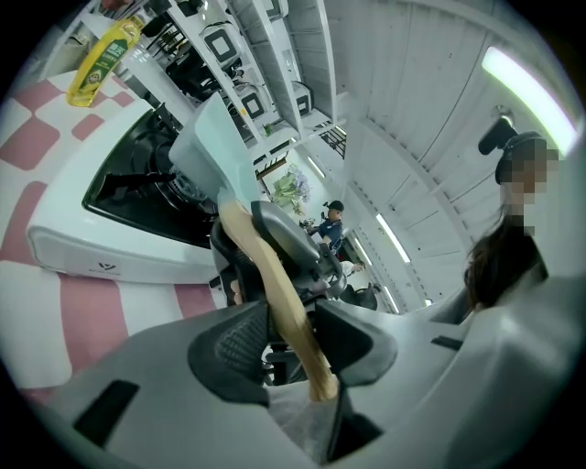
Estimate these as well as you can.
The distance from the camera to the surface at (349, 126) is 2.02 meters.
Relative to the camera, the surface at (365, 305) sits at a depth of 0.93 meters.
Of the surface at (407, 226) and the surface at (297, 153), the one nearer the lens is the surface at (407, 226).
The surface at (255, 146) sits 1.54 meters from the camera.
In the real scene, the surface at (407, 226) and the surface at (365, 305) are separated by 2.54 meters, point to point.
